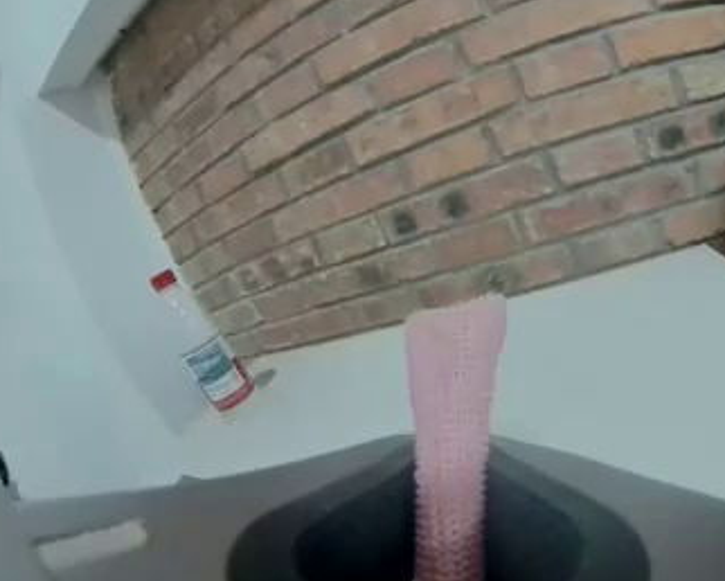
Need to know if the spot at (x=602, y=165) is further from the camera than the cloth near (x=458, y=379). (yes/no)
Yes
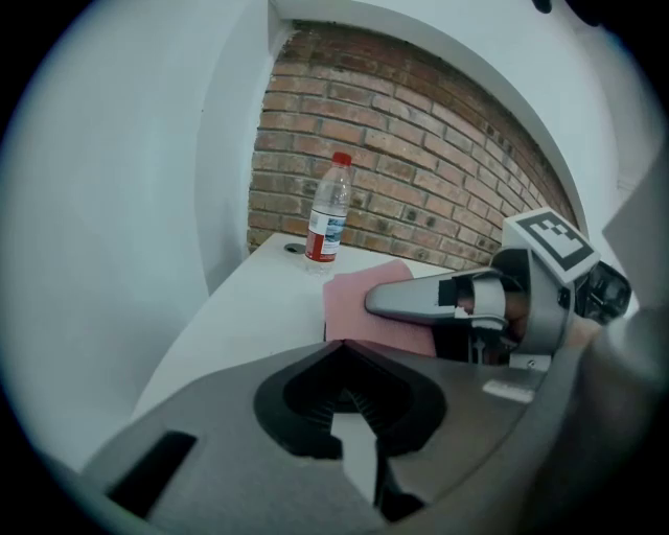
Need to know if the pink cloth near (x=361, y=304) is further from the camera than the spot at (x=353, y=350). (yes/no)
Yes
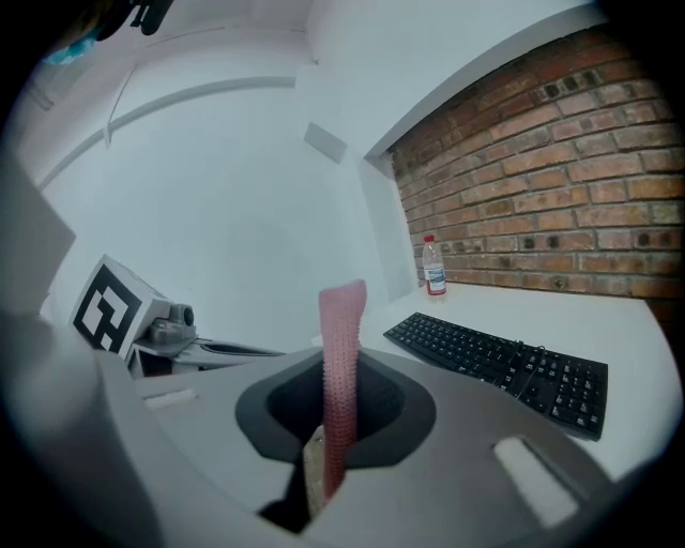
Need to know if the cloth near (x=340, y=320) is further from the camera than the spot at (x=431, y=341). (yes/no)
No
